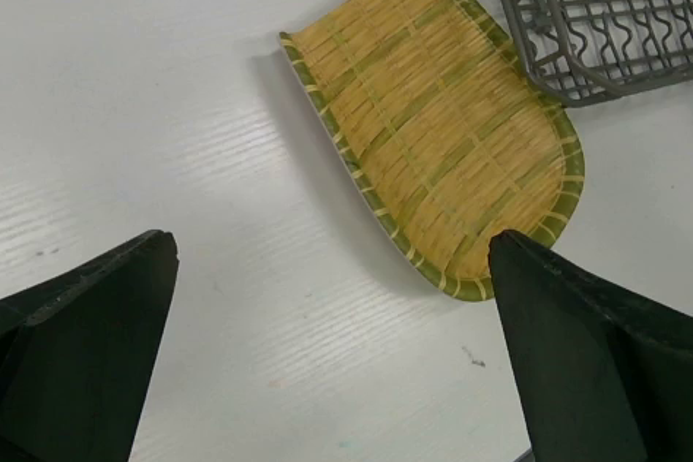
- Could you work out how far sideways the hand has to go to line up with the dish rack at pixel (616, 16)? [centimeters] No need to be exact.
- 23 cm to the right
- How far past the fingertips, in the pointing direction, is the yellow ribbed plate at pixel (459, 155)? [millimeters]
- about 174 mm
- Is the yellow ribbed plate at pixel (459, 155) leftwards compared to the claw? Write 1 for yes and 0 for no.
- 0
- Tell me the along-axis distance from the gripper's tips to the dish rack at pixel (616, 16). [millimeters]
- about 330 mm
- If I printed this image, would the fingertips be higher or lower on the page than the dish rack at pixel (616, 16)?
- lower
